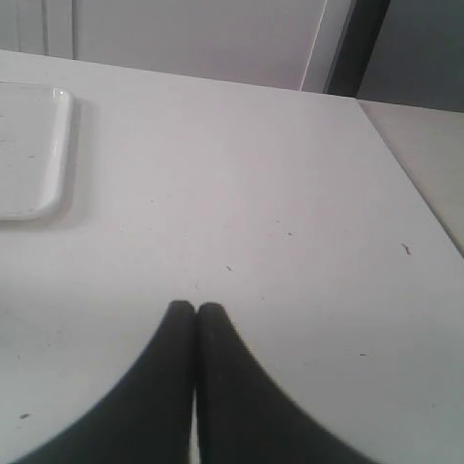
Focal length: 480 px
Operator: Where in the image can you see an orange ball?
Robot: Can't see any orange ball.
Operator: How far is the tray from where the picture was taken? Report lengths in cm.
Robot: 49.9
